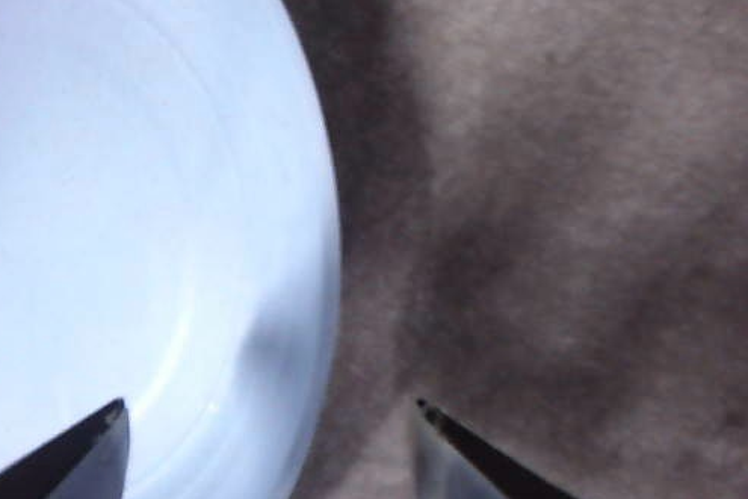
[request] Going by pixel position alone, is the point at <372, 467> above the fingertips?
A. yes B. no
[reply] B.
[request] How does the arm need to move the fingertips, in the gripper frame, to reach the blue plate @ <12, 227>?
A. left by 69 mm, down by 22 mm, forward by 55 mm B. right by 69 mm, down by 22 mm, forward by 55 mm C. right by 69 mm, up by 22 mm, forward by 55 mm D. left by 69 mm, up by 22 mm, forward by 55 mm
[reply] D.
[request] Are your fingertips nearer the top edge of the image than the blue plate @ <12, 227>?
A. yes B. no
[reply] B.
